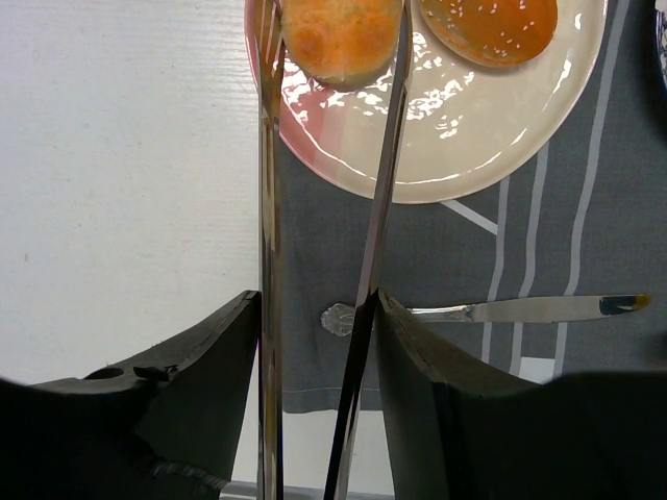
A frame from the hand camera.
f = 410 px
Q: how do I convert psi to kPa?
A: Multiply the psi value by about 6.895 to get kPa.
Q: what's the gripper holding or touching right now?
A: two long shiny metal strips, like tongs
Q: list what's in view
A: two buns, plate, table knife, striped cloth, white table, long metal strips, black gripper fingers, blue-and-white item at the edge
Q: Please tell me the depth of the spot at (105, 357) as seen from the camera. A rough figure will do.
A: 34 cm
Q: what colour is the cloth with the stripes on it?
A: dark grey
Q: Give me the range from the camera to the spot at (521, 259). A rough figure will do.
A: 28 cm
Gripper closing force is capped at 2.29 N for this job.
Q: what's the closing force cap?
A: 2.29 N
Q: As seen in the photo, which lies farther from the camera: the bread at (338, 42) or the plate at (490, 155)?
A: the plate
Q: Depth of the spot at (386, 77) from the viewer? A rough figure will do.
A: 25 cm
